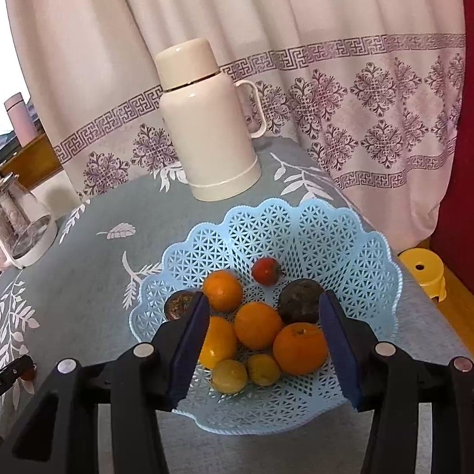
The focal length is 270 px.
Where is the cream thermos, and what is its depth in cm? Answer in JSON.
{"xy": [207, 126], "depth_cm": 36.1}
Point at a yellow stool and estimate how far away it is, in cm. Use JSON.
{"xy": [422, 268], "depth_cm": 89.8}
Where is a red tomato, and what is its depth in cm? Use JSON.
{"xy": [266, 271], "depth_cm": 25.3}
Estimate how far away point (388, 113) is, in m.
0.633
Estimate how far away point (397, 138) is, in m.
0.676
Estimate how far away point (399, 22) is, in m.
0.520
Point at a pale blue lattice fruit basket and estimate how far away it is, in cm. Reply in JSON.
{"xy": [338, 237], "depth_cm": 24.3}
